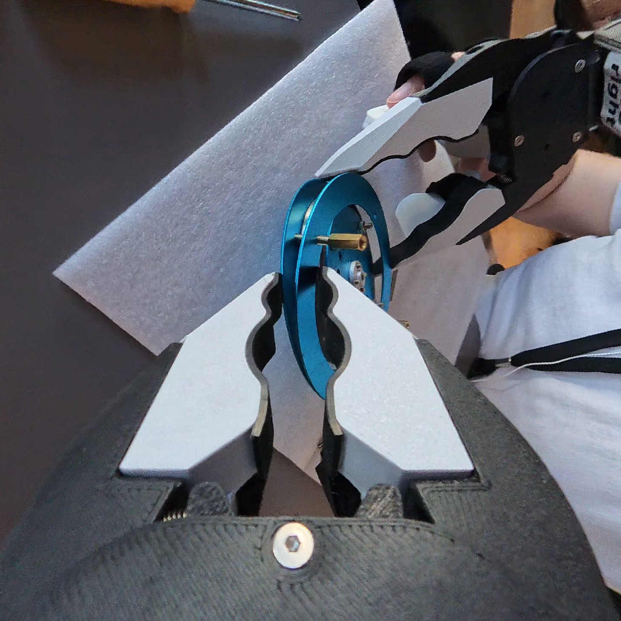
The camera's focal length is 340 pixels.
Operator: The surface at [256, 89] and the surface at [112, 276]: which is further from the camera? Reply in plain English.
Robot: As for the surface at [256, 89] and the surface at [112, 276], the farther away is the surface at [256, 89].
Operator: What's the camera depth reading for the surface at [16, 515]? Roughly is fine. Reply in plain English.
Robot: The surface at [16, 515] appears at a camera distance of 5 in.
Operator: How far away does the surface at [413, 246] sit from the point where this was shot? Roughly is fine. Reply in plain English.
Robot: Along the camera's viewing axis, the surface at [413, 246] is 9 in out.
Operator: need distance the surface at [16, 515] to the surface at [112, 276]
Roughly is fine. Reply in plain English.
Robot: The segment joining the surface at [16, 515] and the surface at [112, 276] has a length of 4 in.
Operator: What's the z-distance of the surface at [377, 291] from the camera? Roughly is fine. Reply in plain English.
Robot: Seen from the camera, the surface at [377, 291] lies at a depth of 9 in.
Operator: Say the depth of the surface at [441, 397]. Roughly is fine. Reply in plain English.
Robot: The surface at [441, 397] has a depth from the camera of 3 in.
